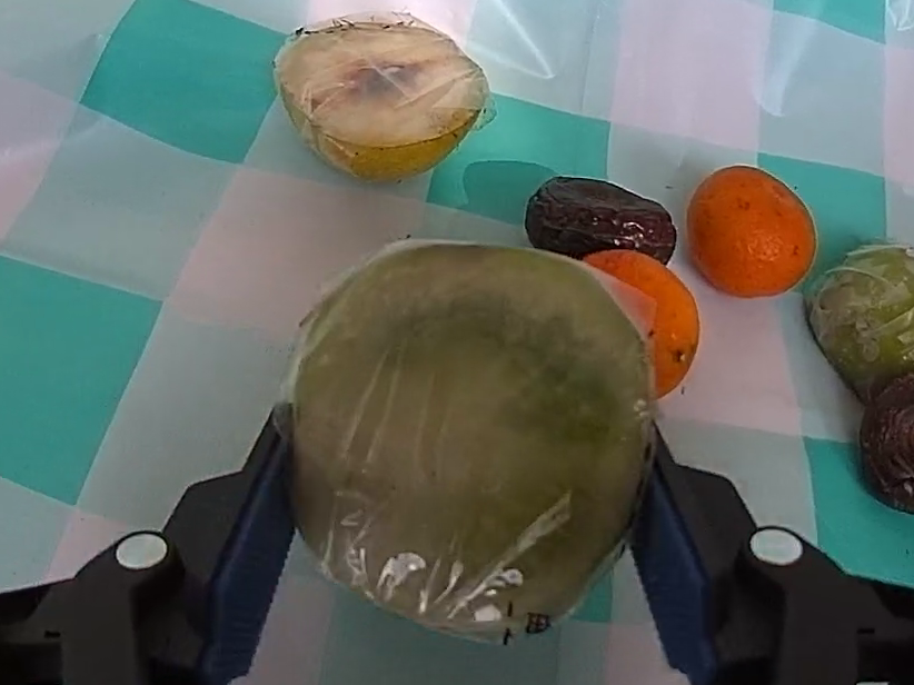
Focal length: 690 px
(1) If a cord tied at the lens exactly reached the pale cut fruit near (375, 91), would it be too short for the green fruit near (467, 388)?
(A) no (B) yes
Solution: A
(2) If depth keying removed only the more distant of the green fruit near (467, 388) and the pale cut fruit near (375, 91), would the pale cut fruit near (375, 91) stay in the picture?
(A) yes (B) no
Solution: B
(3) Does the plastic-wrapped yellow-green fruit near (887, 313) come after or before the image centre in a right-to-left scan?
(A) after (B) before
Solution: B
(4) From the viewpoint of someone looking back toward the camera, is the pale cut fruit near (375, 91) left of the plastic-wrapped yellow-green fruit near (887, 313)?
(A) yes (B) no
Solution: B
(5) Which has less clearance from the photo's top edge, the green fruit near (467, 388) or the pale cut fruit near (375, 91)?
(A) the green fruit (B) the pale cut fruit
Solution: B
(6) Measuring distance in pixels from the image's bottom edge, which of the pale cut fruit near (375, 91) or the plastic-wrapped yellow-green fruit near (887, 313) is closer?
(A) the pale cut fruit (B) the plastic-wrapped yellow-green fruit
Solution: B
